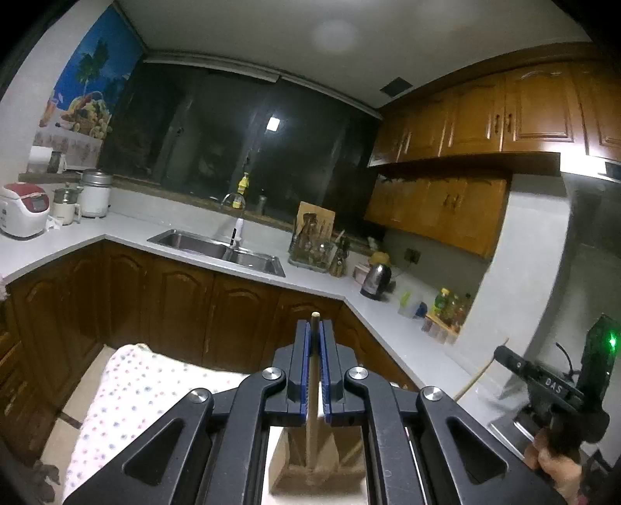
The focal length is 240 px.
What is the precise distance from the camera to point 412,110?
137.4 centimetres

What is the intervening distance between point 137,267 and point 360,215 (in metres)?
1.75

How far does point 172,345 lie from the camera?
1.17m

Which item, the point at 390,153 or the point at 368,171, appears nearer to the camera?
the point at 390,153

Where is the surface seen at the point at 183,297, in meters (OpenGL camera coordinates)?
(-0.684, -0.169, -1.128)

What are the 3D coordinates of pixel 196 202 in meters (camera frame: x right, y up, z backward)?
(-0.833, 0.454, -1.544)

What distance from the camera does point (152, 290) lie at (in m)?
1.07

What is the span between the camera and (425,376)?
680 millimetres

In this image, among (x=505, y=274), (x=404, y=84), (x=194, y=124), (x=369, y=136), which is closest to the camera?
(x=505, y=274)

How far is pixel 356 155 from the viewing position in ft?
6.30

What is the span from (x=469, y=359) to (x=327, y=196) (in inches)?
62.15

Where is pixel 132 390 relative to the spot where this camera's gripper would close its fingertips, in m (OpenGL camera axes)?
(-0.345, -0.204, -0.186)

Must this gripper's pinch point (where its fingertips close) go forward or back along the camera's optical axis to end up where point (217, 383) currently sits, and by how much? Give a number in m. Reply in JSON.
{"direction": "forward", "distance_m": 0.304}

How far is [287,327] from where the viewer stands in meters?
1.33

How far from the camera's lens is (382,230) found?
2140 mm

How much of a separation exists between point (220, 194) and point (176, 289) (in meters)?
0.91

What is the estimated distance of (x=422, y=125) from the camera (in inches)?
48.88

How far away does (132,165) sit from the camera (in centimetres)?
142.8

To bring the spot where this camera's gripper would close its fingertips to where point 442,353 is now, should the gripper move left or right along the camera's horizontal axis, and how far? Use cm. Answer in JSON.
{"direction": "right", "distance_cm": 54.8}

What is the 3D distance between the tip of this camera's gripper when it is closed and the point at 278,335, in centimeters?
127.0

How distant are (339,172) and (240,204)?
86.9 cm

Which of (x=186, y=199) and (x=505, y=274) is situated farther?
(x=186, y=199)

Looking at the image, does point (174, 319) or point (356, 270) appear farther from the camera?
point (356, 270)

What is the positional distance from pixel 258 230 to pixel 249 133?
0.81m

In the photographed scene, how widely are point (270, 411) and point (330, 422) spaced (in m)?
0.02

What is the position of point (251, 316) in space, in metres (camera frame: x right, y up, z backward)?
(-0.334, -0.278, -1.256)

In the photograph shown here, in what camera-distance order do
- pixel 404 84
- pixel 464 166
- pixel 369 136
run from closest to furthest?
1. pixel 464 166
2. pixel 404 84
3. pixel 369 136
